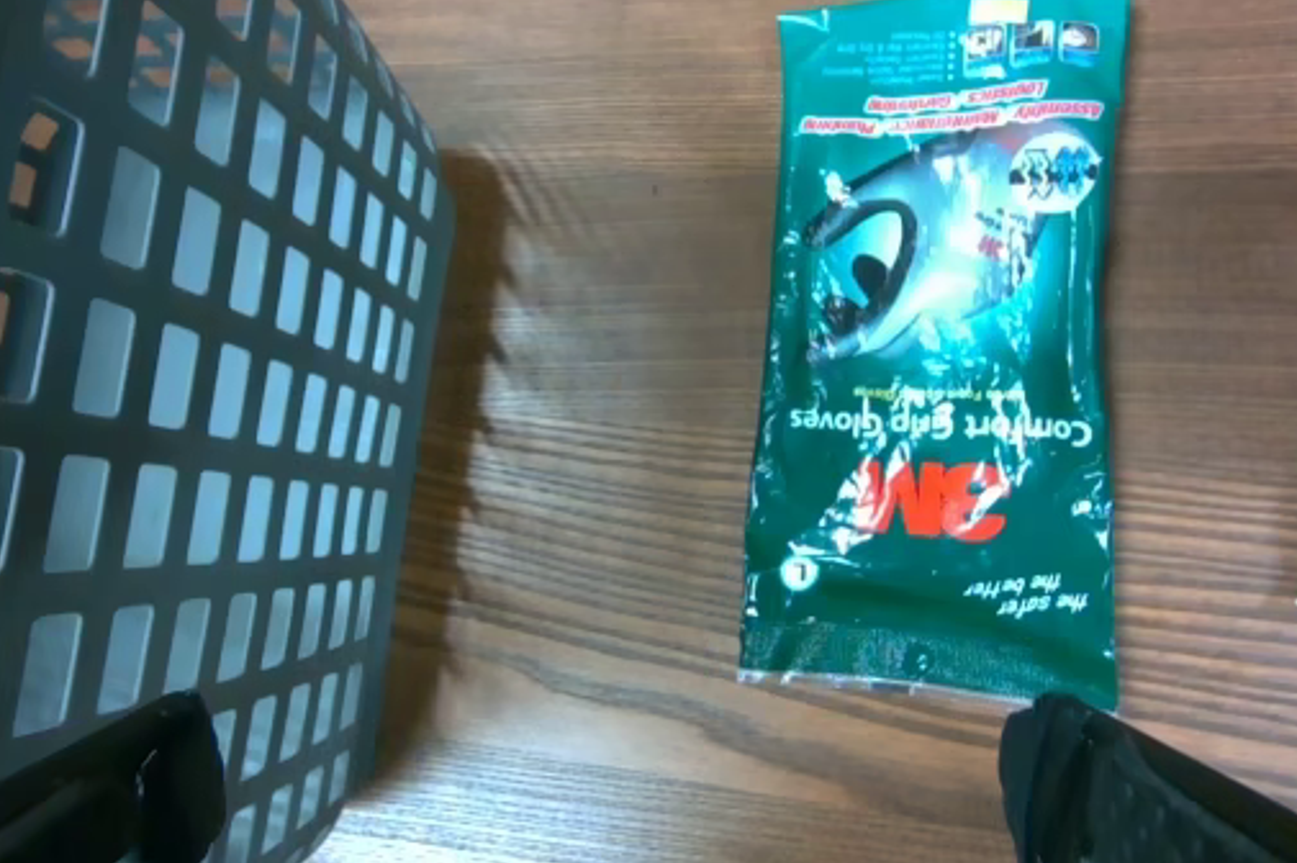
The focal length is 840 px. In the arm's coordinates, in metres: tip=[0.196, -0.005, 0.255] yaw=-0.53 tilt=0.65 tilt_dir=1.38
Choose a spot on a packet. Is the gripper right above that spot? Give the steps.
Packet: at (933, 484)
Going straight down, the gripper lands at: (775, 616)
Gap right in the image: about 0.063 m
Gap up in the image: about 0.053 m
Image right, in the arm's axes = (cos(yaw), sin(yaw)) = (cos(-0.53), sin(-0.53)) = (0.863, -0.506)
Image up, in the arm's axes = (-sin(yaw), cos(yaw)) = (0.506, 0.863)
Move = gap right * image right + gap up * image up = 0.063 * (0.863, -0.506) + 0.053 * (0.506, 0.863) = (0.081, 0.014) m
New position = tip + move = (0.196, -0.005) + (0.081, 0.014) = (0.277, 0.009) m
Distance to move = sqrt(0.081^2 + 0.014^2) = 0.082 m
Lined up (within 0.02 m)? 0.082 >= 0.02, so no
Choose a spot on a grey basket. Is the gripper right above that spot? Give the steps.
Grey basket: at (134, 250)
Going straight down, the gripper lands at: (775, 616)
Gap right in the image: about -0.135 m
Gap up in the image: about 0.094 m
Image right, in the arm's axes = (cos(yaw), sin(yaw)) = (cos(-0.53), sin(-0.53)) = (0.863, -0.506)
Image up, in the arm's axes = (-sin(yaw), cos(yaw)) = (0.506, 0.863)
Move = gap right * image right + gap up * image up = -0.135 * (0.863, -0.506) + 0.094 * (0.506, 0.863) = (-0.069, 0.149) m
New position = tip + move = (0.196, -0.005) + (-0.069, 0.149) = (0.127, 0.144) m
Distance to move = sqrt((-0.069)^2 + 0.149^2) = 0.164 m
Lined up (within 0.02 m)? 0.164 >= 0.02, so no
